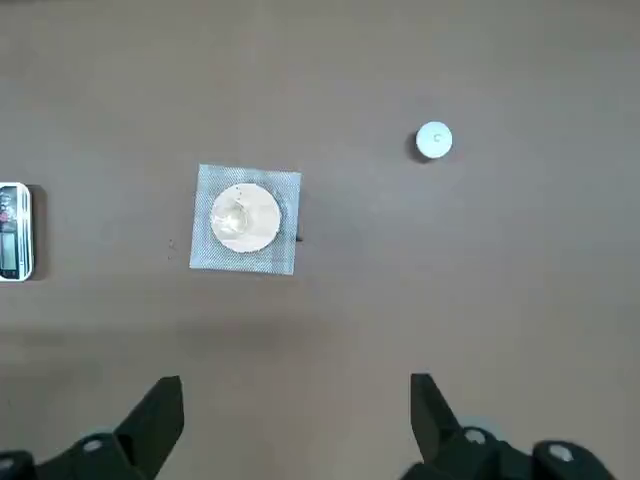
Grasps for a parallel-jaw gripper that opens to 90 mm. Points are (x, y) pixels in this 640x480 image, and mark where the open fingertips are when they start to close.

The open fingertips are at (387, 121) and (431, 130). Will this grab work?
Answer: No

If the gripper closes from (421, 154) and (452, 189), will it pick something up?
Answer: No

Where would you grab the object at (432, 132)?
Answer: [[414, 125], [443, 162]]

